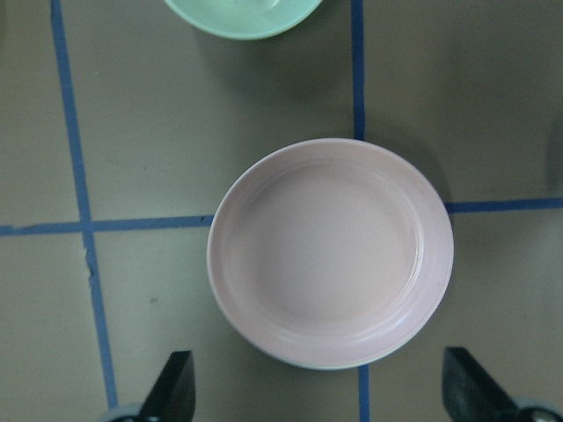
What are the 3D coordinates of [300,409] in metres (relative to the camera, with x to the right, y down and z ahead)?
(0.018, 0.218, 0.452)

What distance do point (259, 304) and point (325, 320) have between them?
0.066 meters

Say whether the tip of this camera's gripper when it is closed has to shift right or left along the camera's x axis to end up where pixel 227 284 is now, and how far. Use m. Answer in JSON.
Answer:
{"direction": "left", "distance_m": 0.065}

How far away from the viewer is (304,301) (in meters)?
0.397

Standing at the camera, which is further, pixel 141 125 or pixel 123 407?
pixel 123 407

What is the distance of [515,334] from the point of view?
0.432 metres

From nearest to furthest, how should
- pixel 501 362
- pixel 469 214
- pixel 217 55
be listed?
pixel 217 55 → pixel 469 214 → pixel 501 362

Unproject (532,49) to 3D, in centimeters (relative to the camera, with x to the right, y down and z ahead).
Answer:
(22.3, -14.6, 36.4)

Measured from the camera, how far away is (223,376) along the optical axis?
441mm

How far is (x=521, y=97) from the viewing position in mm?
373

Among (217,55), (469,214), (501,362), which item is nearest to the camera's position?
(217,55)

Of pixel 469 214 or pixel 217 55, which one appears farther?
pixel 469 214

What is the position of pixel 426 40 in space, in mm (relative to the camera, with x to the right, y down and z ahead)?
(126, -152, 360)

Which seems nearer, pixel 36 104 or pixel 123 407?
pixel 36 104

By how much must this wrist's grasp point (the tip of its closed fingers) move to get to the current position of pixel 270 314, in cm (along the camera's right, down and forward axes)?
(-2.5, 4.0, 23.0)

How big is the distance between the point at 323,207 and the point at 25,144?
0.285 m

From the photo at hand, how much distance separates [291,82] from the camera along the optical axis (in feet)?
1.207

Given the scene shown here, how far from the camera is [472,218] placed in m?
0.398

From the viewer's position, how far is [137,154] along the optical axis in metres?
0.384

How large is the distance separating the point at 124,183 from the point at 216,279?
12.9 cm

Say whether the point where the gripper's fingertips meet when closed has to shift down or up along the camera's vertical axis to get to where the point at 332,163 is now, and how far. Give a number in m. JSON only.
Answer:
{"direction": "up", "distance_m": 0.103}

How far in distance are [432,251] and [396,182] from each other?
7.5cm

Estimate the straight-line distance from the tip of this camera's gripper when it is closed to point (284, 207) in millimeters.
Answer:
232

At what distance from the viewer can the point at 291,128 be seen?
37.7 centimetres

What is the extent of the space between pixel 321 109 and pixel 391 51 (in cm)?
7.9

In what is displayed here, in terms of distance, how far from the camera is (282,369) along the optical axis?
0.440 meters

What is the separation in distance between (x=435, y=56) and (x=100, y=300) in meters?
0.400
